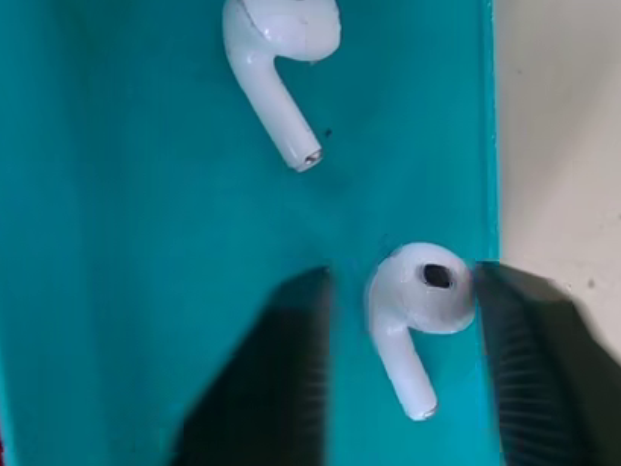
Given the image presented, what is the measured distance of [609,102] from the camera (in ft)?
0.511

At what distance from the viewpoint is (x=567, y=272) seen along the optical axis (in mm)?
156

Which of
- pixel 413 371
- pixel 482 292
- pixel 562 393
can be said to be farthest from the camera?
pixel 413 371

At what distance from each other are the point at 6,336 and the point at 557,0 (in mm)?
149

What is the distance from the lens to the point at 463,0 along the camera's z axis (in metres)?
0.141

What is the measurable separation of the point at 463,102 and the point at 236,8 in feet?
0.192

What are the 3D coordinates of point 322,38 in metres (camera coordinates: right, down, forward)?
(0.003, -0.041, 0.126)

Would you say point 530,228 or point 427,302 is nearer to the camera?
point 427,302

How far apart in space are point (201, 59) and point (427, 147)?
0.056 metres

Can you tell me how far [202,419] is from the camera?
6.9 cm

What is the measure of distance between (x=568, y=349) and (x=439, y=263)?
4.2cm

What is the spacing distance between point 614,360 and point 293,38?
3.45 inches

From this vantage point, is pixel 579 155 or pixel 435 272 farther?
pixel 579 155

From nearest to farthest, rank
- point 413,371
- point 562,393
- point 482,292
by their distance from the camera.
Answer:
point 562,393 → point 482,292 → point 413,371

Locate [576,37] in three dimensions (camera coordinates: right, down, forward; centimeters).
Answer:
(7.1, -5.2, 15.4)

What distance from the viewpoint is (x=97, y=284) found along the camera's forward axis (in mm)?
130

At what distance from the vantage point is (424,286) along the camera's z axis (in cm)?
10.6

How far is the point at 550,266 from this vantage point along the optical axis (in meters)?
0.156

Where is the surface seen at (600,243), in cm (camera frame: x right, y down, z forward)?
(7.9, 0.3, 15.7)

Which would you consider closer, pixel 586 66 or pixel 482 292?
pixel 482 292

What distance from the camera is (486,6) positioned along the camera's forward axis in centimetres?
14.2

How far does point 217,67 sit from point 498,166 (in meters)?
0.072

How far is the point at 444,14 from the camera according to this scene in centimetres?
14.1
